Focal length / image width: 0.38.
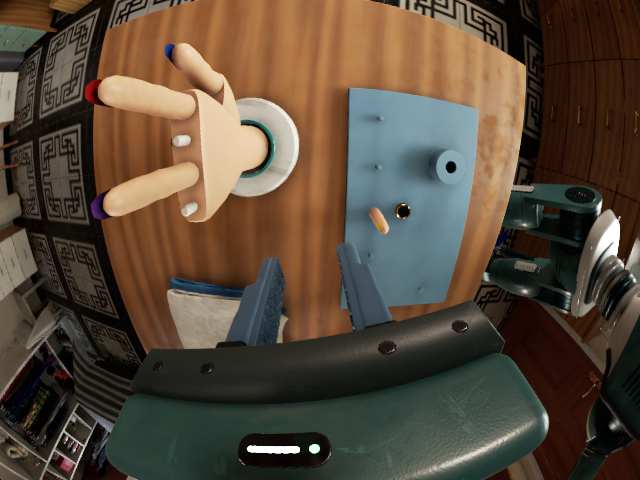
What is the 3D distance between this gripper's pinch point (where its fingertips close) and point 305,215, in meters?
0.20

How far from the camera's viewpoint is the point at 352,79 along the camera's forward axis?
26.6 centimetres

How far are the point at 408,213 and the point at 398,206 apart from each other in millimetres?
20

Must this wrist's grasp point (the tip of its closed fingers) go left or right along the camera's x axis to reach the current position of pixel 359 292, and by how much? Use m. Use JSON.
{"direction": "right", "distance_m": 0.023}

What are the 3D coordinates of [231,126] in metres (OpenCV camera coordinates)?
(-0.073, -0.094, 0.175)

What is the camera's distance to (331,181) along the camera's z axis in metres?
0.32

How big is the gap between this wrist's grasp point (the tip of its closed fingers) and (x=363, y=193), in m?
0.20

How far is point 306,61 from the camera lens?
0.835ft

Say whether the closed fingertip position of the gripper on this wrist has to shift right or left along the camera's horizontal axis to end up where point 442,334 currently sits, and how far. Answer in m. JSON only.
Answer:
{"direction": "right", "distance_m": 0.038}

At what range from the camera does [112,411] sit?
45.82 inches

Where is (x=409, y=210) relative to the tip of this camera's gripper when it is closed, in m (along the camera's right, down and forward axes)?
(0.133, -0.057, 0.172)

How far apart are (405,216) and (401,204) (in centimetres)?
2.0

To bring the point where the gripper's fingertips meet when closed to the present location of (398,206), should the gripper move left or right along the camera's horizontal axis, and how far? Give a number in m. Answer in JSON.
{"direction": "right", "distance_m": 0.116}

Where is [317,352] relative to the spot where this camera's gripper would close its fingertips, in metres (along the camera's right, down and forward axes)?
(0.006, 0.014, -0.094)

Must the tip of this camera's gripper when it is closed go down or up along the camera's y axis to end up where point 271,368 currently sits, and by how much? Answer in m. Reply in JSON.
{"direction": "down", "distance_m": 0.018}

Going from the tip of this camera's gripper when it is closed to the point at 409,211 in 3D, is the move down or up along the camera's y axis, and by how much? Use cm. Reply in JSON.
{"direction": "up", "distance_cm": 5.6}

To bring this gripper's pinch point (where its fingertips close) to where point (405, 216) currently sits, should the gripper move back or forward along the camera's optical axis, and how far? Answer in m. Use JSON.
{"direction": "forward", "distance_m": 0.177}

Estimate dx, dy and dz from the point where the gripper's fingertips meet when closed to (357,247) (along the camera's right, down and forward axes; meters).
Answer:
(0.061, -0.004, 0.200)

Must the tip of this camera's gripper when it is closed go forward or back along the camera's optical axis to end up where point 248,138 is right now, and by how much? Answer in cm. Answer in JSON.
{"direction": "forward", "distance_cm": 5.8}

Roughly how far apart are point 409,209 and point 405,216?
12 millimetres
